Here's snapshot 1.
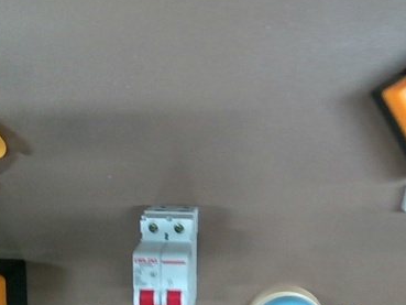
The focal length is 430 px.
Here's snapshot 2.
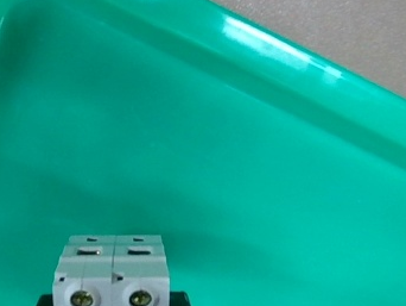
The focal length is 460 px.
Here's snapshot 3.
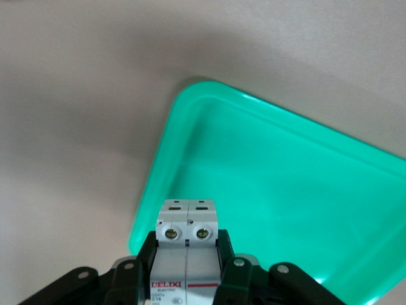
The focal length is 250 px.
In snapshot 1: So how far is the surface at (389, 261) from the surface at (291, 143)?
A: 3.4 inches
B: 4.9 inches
B
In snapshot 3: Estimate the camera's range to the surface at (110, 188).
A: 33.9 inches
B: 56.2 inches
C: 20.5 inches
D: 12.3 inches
D
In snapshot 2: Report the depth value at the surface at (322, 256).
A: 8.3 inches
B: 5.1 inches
A
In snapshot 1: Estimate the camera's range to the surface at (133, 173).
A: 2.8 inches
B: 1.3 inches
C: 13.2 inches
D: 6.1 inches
C
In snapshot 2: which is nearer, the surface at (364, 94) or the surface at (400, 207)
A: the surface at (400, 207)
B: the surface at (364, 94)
B
